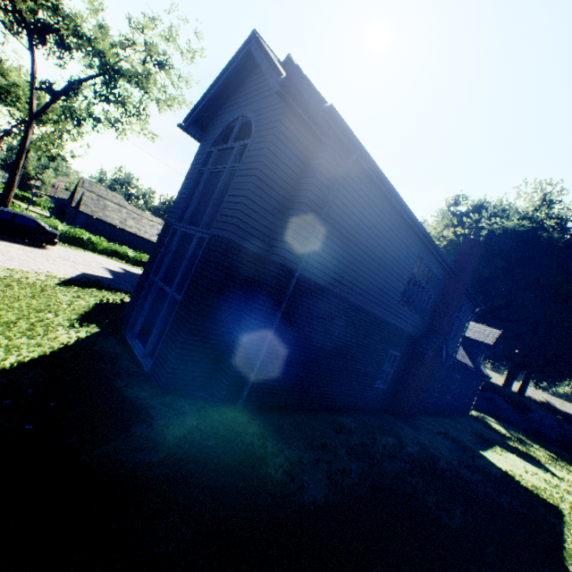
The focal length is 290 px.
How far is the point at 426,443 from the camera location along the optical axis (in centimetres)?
1038

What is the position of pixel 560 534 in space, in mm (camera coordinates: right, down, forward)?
(7481, 6776, 7785)

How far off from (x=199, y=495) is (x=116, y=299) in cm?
997

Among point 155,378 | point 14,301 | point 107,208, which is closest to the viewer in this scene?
point 155,378

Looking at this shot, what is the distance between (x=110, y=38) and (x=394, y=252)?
3372 cm

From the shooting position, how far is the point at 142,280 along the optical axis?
8.91 metres

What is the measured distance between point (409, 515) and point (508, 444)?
16709 millimetres

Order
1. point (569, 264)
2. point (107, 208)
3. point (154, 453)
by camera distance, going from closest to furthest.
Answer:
point (154, 453), point (107, 208), point (569, 264)

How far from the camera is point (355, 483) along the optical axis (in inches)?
236

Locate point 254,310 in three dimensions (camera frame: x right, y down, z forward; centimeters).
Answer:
(-74, 57, 663)

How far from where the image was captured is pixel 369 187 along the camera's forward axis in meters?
8.00

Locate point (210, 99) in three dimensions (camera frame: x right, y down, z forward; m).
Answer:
(-2.24, -5.54, 8.50)

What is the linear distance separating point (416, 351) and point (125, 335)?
11.3 meters

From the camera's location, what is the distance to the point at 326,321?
8.30 m

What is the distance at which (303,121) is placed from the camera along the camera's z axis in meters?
6.21

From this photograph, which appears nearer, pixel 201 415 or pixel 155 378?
pixel 201 415

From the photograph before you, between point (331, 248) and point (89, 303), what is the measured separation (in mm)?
9234

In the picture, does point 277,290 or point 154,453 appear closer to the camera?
point 154,453

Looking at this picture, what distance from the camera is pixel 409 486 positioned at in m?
6.89

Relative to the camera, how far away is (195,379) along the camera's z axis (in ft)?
21.6

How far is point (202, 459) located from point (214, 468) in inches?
9.4

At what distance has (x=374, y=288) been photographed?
9.52m
